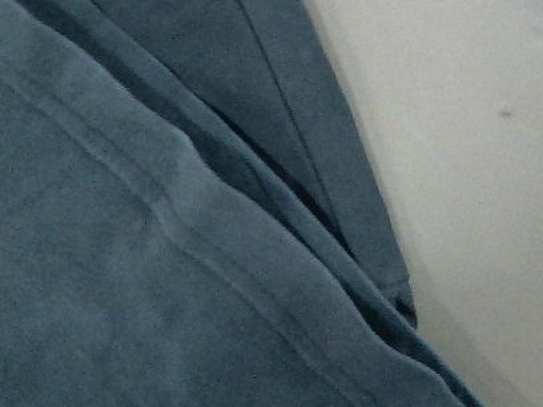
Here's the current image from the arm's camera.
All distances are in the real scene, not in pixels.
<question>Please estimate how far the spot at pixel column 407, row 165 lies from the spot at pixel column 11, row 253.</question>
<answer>0.124 m.</answer>
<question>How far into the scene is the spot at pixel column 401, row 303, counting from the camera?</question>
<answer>0.187 m.</answer>
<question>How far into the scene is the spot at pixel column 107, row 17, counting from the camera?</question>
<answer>0.193 m.</answer>
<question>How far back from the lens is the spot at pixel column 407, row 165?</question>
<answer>0.193 m.</answer>
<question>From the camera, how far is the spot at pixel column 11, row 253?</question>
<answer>0.185 m.</answer>
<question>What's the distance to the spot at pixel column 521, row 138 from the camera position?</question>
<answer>0.190 m.</answer>
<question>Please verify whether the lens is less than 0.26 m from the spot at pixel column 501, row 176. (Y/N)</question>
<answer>Y.</answer>
